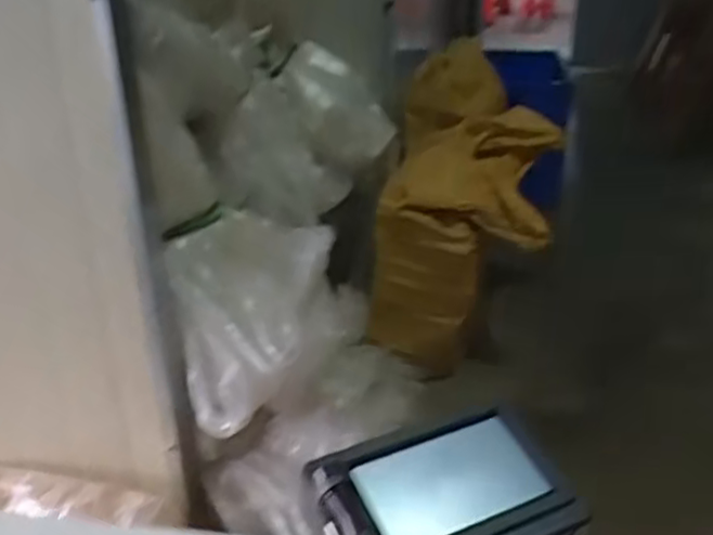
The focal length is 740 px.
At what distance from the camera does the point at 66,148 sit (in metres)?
0.961

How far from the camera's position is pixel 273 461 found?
1.234 meters

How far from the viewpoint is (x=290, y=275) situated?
3.847ft

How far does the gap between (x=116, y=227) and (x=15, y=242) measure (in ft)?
0.532

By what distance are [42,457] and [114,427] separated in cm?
19.7

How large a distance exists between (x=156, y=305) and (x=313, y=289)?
0.819ft

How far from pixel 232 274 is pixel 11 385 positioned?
0.401 metres

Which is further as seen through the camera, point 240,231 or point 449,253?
point 449,253

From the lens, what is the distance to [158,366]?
1101 millimetres

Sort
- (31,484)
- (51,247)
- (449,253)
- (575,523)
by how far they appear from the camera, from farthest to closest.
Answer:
(449,253)
(31,484)
(51,247)
(575,523)

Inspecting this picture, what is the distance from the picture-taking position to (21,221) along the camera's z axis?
1028 millimetres

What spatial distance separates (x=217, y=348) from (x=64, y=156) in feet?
1.138

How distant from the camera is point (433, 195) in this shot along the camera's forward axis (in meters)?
1.779

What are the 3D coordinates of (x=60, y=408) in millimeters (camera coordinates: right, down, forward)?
(-473, 226, 1181)

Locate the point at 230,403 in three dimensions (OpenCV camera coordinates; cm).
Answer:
(-19.2, 20.7, 112.7)

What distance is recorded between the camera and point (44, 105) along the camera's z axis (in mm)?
951

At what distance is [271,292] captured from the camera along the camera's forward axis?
1.160 m

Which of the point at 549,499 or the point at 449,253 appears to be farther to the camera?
the point at 449,253

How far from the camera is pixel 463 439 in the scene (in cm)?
42.3

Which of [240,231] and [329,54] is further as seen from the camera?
[329,54]

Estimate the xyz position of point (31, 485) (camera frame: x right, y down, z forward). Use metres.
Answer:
(-0.503, 0.338, 1.147)

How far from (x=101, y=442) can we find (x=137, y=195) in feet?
1.472

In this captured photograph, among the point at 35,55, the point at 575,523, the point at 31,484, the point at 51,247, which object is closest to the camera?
the point at 575,523
